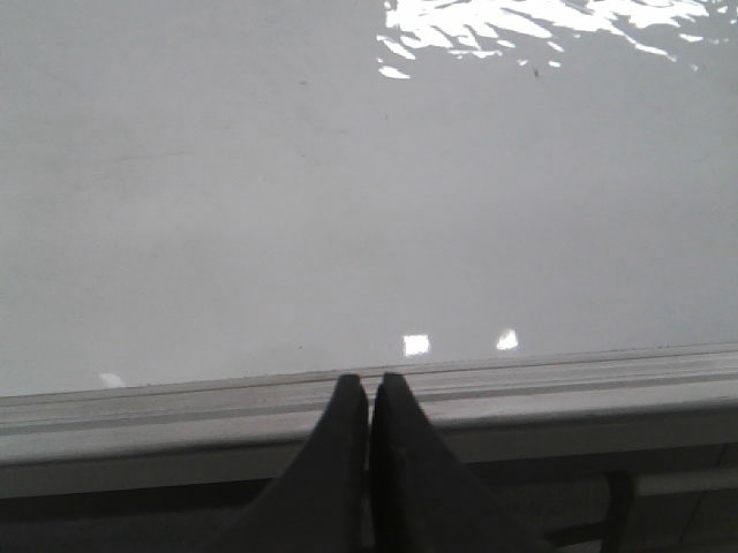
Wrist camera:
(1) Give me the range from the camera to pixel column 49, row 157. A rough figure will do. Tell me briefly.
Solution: Depth: 22 cm.
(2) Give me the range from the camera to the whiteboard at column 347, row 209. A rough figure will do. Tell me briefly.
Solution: Depth: 23 cm.
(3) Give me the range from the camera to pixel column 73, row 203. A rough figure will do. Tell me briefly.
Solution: Depth: 22 cm.
